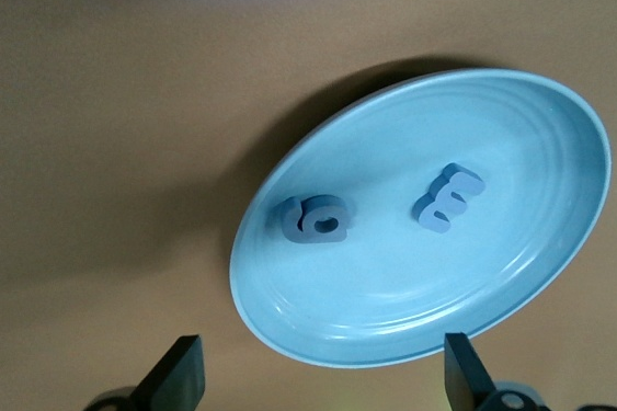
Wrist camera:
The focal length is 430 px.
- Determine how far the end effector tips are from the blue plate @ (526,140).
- about 13.5 cm
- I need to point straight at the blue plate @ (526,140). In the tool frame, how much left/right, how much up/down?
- right 9.7 cm, then up 7.7 cm
